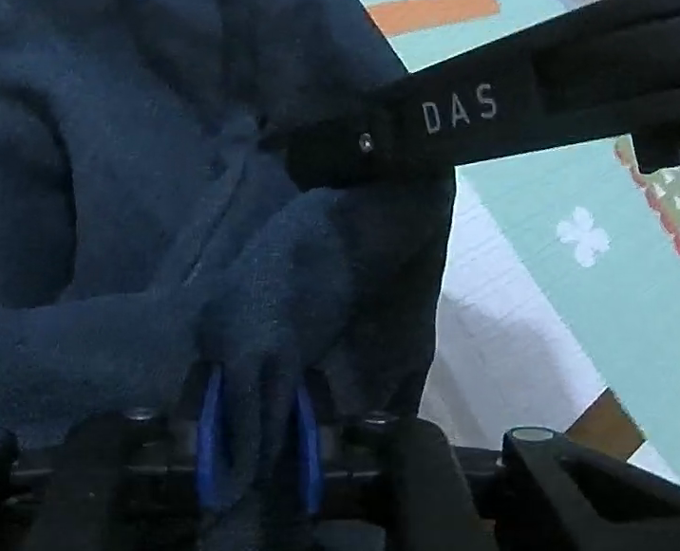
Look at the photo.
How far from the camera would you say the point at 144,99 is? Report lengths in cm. 20.4
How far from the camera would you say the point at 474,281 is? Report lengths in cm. 31.5
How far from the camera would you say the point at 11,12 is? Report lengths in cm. 19.6
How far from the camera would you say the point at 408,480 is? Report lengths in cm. 8.5
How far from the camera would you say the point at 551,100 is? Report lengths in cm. 11.8
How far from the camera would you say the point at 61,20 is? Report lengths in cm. 20.2
